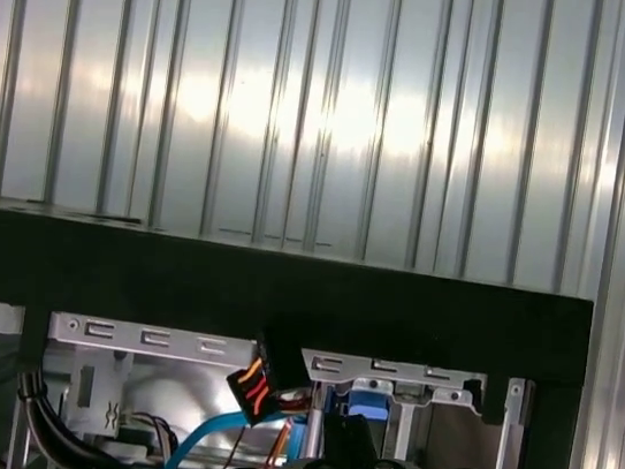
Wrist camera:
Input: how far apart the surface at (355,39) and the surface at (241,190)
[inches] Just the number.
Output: 5.8
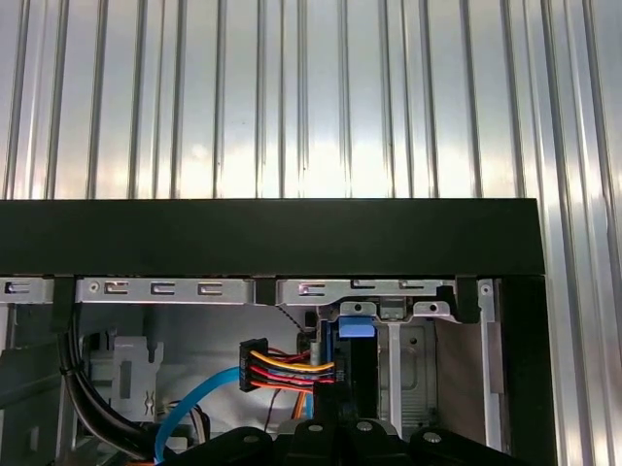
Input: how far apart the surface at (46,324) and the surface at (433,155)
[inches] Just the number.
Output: 12.8
